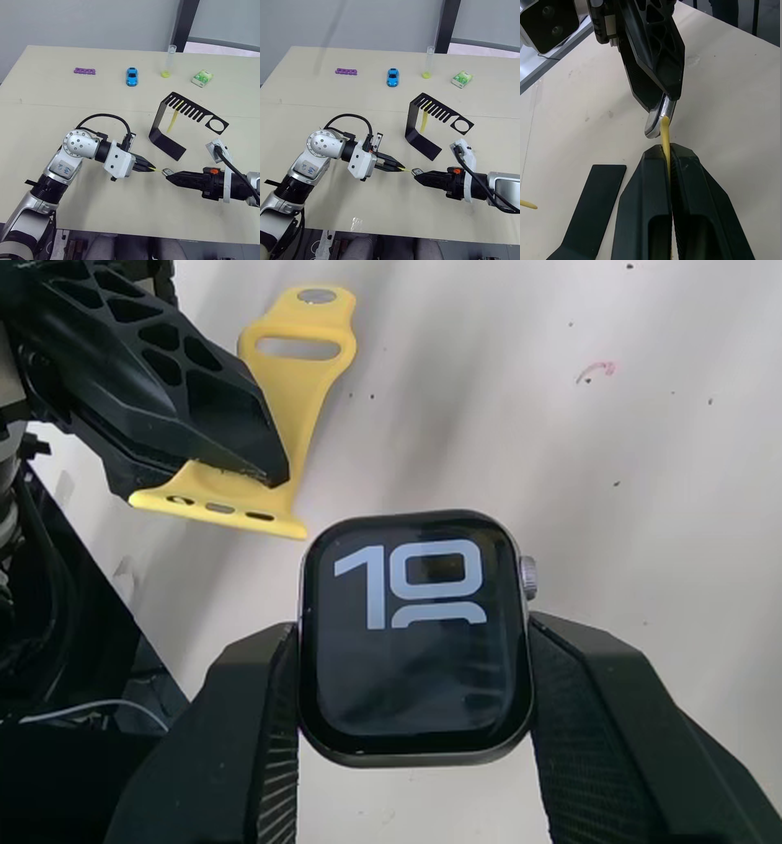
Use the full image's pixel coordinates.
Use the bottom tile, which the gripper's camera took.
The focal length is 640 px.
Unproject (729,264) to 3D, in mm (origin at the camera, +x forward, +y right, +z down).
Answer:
(174, 86, -74)

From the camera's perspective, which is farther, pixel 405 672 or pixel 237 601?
pixel 237 601

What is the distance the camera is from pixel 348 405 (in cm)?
27.1

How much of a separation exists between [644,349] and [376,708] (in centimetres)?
14.1

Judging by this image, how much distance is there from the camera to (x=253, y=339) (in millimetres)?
171

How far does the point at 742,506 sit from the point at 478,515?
88 millimetres

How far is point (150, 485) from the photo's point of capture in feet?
0.495

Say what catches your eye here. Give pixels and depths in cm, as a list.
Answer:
- watch [419, 637]: 9.7 cm

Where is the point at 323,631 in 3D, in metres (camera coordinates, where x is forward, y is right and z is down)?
(0.099, -0.010, 0.013)

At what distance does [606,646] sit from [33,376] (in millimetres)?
139

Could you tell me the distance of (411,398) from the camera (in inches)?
9.71

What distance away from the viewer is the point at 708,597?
0.161m

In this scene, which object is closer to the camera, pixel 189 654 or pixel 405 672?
pixel 405 672

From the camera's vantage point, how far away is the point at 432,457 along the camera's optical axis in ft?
0.767

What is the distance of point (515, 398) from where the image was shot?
21.3 centimetres

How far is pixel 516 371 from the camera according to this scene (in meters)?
0.214

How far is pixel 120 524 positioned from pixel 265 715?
387 mm

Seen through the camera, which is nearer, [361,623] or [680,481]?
[361,623]
